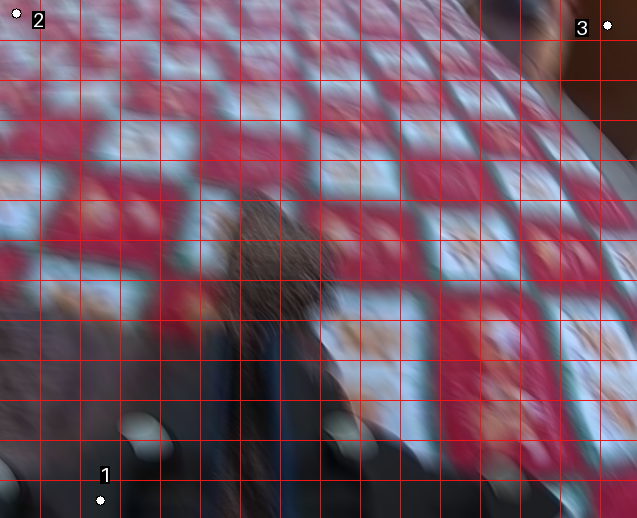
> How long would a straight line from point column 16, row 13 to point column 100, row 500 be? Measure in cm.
87.1 cm
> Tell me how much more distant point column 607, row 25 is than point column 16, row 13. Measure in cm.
139.3 cm
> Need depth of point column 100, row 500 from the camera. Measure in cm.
6.0 cm
